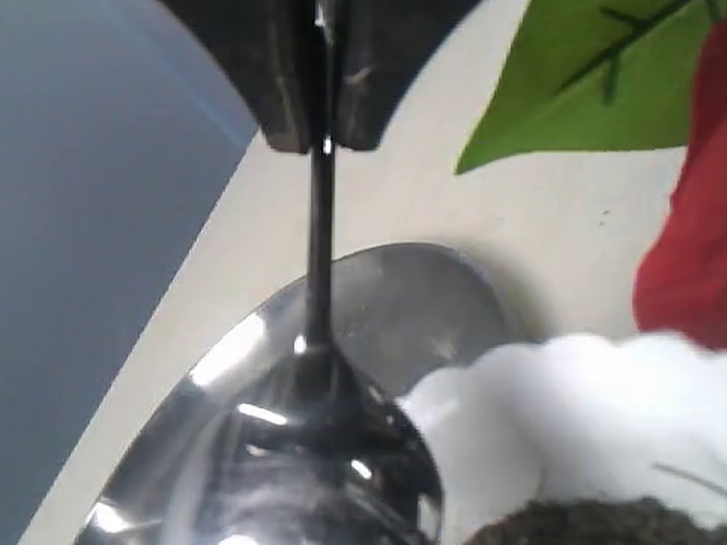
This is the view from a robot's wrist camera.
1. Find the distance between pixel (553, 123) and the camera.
156 mm
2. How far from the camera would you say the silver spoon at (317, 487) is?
103 mm
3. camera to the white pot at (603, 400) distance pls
113 mm
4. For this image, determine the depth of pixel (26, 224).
806 mm
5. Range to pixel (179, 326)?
487 mm
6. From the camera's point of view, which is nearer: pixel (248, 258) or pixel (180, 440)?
Pixel (180, 440)
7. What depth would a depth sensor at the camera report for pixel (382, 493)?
104 mm
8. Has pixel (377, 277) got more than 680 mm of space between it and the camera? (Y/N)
N
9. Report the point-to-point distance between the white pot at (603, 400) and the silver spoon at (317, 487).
45 mm
